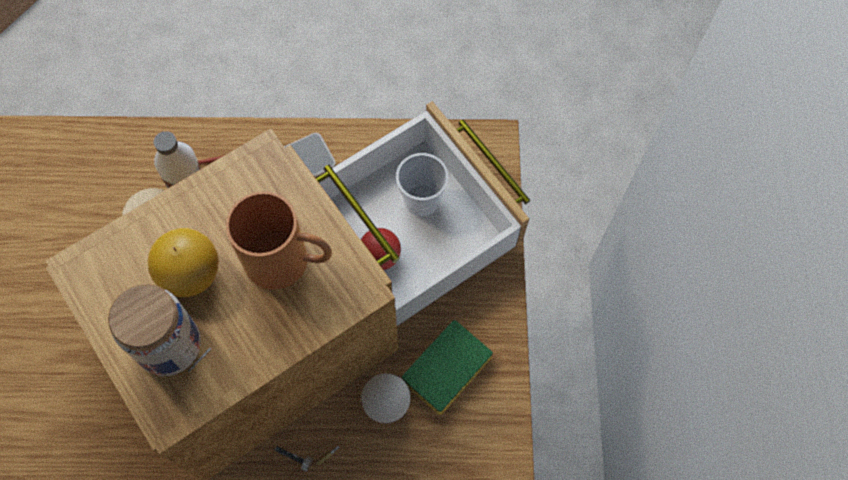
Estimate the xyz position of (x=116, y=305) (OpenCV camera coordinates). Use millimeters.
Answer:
(-326, 69, 946)

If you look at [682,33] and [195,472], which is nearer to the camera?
[195,472]

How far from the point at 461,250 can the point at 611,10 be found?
4.152 feet

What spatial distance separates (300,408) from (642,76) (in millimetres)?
1428

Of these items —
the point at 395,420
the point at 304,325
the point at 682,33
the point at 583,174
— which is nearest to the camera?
the point at 304,325

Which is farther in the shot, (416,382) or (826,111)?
(416,382)

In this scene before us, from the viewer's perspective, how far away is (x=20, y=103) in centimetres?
221.3

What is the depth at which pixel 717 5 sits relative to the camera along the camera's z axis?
2351 millimetres

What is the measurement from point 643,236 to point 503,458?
535mm

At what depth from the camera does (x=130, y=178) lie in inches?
54.61

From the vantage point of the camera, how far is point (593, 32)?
231.4cm

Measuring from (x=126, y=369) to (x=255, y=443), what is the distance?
0.25 m

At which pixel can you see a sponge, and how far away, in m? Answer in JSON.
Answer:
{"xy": [447, 367], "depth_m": 1.252}

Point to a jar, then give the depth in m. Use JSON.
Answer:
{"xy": [154, 329], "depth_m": 0.936}

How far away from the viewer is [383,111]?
221.6cm

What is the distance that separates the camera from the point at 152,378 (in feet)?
3.38

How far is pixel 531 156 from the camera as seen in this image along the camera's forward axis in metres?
2.17

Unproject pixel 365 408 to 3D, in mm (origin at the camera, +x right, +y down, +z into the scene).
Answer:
(-79, 228, 1209)

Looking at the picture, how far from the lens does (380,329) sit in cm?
114.4
